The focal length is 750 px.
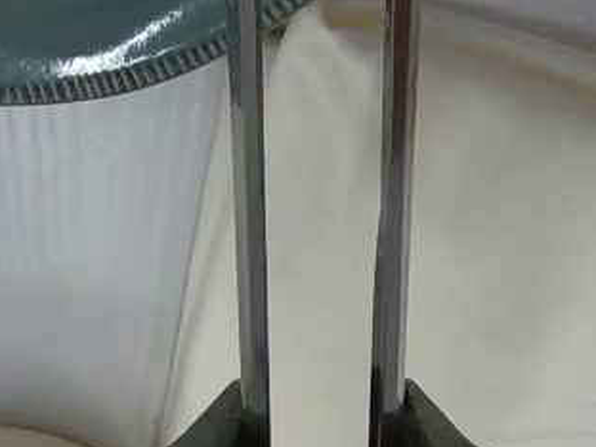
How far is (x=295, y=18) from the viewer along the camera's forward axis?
16.9cm

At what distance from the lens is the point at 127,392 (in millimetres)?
263

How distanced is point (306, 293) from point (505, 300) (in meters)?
0.06

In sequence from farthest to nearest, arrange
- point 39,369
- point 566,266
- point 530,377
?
point 39,369
point 530,377
point 566,266

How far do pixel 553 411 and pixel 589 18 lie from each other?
12.5cm

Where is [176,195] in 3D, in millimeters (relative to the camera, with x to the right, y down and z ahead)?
(-34, -7, 216)

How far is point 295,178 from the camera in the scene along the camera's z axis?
0.626 feet

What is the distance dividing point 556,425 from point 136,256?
14.8 centimetres

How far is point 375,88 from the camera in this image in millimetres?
173

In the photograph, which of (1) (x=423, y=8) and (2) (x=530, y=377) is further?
(2) (x=530, y=377)

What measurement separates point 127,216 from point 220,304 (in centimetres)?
3.7

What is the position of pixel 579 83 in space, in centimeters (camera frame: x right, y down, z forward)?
(6.7, -3.3, 17.9)

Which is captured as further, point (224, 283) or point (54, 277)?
point (54, 277)

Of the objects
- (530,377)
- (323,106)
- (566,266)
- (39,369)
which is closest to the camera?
(323,106)

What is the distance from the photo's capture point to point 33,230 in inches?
8.83

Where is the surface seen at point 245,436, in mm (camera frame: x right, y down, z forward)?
(-8, 32, 111)

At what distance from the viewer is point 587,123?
176 mm

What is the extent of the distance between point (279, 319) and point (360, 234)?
3.9cm

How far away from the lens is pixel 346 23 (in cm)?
16.6

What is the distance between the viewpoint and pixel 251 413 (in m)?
0.12

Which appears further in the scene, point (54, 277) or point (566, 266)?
point (54, 277)

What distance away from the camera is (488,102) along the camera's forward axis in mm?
173

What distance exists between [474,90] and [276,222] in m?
0.06
